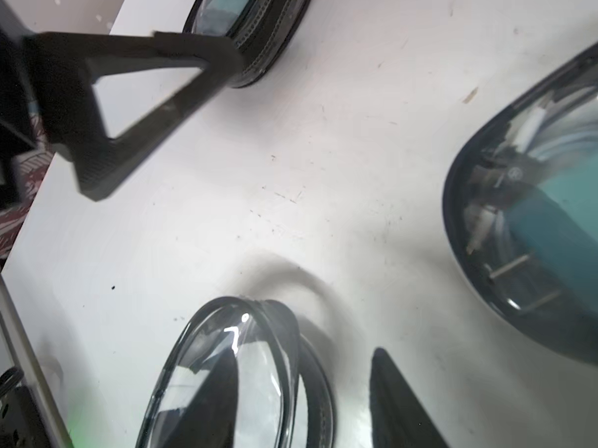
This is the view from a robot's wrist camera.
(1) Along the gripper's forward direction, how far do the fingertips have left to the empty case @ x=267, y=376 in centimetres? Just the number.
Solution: 2.5
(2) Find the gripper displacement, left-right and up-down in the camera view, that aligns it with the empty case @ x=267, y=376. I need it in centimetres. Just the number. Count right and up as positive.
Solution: (-1.5, -4.2)
